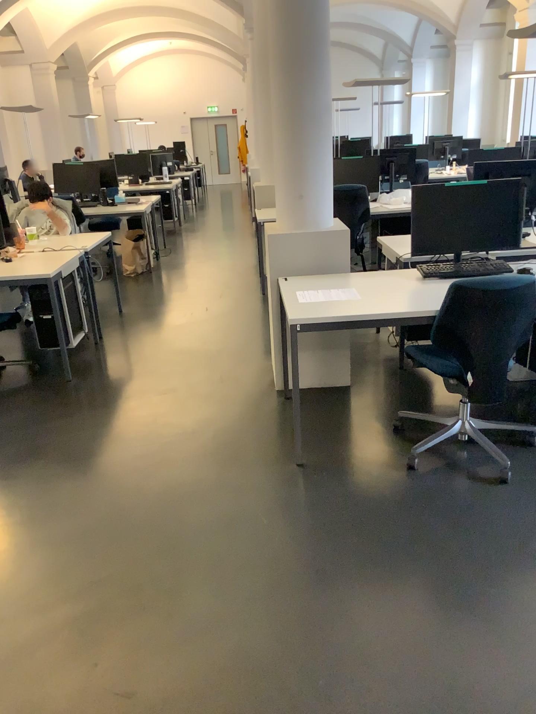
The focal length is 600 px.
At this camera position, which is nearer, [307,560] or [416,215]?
[307,560]

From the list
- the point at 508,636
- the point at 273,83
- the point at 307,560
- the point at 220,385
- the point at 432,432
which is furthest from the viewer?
the point at 220,385

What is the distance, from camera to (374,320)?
256 centimetres

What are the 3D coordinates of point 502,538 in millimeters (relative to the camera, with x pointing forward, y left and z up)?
(2230, -883, -709)

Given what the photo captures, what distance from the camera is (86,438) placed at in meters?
3.19

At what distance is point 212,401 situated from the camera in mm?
3547

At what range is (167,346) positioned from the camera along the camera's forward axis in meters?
4.50

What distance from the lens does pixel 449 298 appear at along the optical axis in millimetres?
2531

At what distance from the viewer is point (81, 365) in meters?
4.22

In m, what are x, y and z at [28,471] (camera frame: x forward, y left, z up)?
(2.90, 1.16, -0.60)

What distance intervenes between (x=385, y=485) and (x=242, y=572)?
80 cm

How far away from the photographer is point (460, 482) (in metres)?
2.60

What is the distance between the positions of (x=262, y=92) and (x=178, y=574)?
2.47m

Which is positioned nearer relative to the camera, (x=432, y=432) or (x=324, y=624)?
(x=324, y=624)

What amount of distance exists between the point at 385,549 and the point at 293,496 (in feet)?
1.65

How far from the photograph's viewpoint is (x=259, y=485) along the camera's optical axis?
268 centimetres

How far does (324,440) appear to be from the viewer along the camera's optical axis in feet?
9.94

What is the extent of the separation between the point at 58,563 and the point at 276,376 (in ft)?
5.86

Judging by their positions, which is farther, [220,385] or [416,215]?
[220,385]

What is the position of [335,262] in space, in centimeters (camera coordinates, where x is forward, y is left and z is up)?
(344, -39, 50)

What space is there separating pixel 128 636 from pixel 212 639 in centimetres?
27

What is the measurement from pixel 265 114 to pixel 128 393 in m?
1.85

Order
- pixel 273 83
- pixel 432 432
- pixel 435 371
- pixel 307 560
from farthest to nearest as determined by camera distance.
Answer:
pixel 273 83 > pixel 432 432 > pixel 435 371 > pixel 307 560
